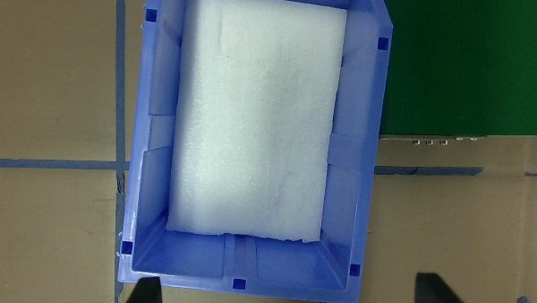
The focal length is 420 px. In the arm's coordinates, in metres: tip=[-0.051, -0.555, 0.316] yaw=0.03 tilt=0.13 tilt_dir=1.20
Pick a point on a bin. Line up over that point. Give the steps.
Bin: at (142, 189)
Going straight down, the gripper lands at: (253, 192)
Gap right in the image ~ -0.097 m
Gap up in the image ~ 0.017 m
Image right, in the arm's axes = (cos(yaw), sin(yaw)) = (cos(0.03), sin(0.03)) = (1.000, 0.030)
Image up, in the arm's axes = (-sin(yaw), cos(yaw)) = (-0.030, 1.000)
Move = gap right * image right + gap up * image up = -0.097 * (1.000, 0.030) + 0.017 * (-0.030, 1.000) = (-0.098, 0.014) m
Goal = tip + move = (-0.051, -0.555) + (-0.098, 0.014) = (-0.149, -0.541) m
Length of the move = sqrt((-0.098)**2 + 0.014**2) = 0.099 m
Lined up already (within 0.02 m)? 0.099 >= 0.02, so no
